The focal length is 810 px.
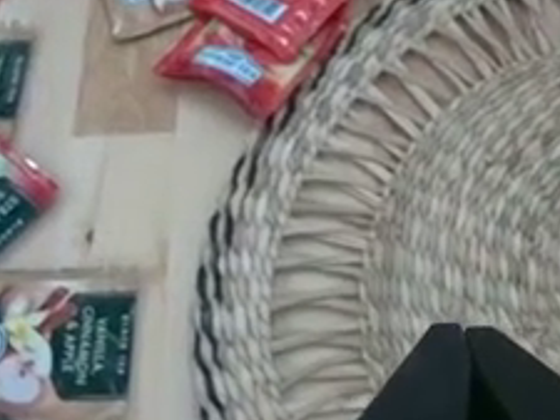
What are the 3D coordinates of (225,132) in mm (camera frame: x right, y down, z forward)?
(-23, -34, 367)

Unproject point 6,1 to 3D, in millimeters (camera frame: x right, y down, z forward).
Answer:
(-130, -101, 411)

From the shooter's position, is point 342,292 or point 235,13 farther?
point 235,13

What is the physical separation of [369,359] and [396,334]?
0.58 inches

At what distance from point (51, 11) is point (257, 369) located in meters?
0.208

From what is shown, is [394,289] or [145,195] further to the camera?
[145,195]

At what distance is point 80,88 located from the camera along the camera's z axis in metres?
0.385

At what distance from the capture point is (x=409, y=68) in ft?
1.211

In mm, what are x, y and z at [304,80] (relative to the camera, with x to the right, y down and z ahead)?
(12, -59, 370)

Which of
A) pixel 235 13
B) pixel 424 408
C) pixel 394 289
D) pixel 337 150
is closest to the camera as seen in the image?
pixel 424 408

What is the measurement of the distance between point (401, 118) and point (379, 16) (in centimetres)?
5.7

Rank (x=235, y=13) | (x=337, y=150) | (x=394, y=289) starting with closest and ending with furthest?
(x=394, y=289)
(x=337, y=150)
(x=235, y=13)

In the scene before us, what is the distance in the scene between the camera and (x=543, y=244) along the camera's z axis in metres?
0.324

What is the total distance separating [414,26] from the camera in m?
0.378

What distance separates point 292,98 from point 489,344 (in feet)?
0.914

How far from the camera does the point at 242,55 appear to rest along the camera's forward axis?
37.0 cm

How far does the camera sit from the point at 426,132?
0.353 m

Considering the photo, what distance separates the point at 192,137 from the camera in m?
0.367

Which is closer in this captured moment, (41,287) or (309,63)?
(41,287)

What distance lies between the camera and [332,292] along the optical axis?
325mm

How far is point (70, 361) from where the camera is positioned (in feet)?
1.064

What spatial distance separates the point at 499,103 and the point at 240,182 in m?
0.121
